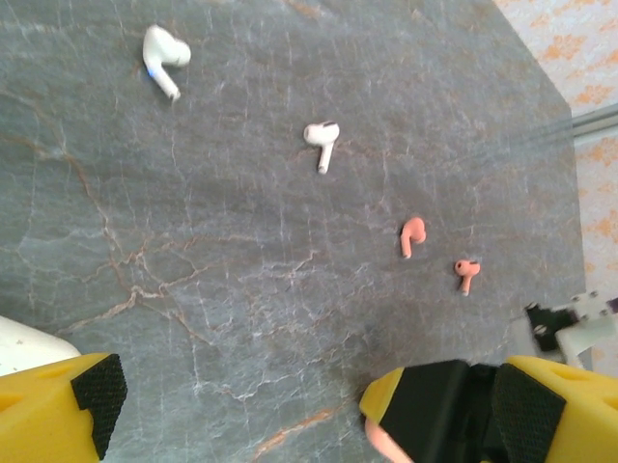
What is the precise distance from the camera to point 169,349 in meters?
0.173

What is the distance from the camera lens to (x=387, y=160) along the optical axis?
30.0cm

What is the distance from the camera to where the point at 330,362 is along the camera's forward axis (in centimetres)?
23.3

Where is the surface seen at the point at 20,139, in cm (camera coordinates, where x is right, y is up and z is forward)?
(-11.1, 3.7, 14.8)

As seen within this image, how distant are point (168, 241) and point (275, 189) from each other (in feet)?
0.236

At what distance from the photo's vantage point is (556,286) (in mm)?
505

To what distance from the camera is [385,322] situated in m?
0.272

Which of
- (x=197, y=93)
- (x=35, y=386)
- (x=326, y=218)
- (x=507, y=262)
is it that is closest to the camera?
(x=35, y=386)

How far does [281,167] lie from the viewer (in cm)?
23.0

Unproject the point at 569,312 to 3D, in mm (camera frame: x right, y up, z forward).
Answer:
(151, -45, 214)

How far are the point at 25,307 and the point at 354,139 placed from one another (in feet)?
0.718

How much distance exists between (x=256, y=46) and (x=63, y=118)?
12.1 cm

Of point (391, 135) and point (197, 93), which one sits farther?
point (391, 135)

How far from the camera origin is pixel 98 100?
168 mm

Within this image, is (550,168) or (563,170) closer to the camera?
(550,168)

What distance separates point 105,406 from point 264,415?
12.8 cm

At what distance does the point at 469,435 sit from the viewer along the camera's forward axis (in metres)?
0.181

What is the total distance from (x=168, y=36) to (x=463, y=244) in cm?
29.8

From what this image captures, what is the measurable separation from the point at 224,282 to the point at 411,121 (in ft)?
0.746

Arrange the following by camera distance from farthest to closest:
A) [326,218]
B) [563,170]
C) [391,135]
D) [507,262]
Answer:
[563,170] > [507,262] > [391,135] > [326,218]

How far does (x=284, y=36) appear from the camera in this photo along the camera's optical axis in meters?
0.247

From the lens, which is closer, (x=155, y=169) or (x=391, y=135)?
(x=155, y=169)

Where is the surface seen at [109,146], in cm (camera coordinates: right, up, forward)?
(-8.7, 3.9, 16.8)
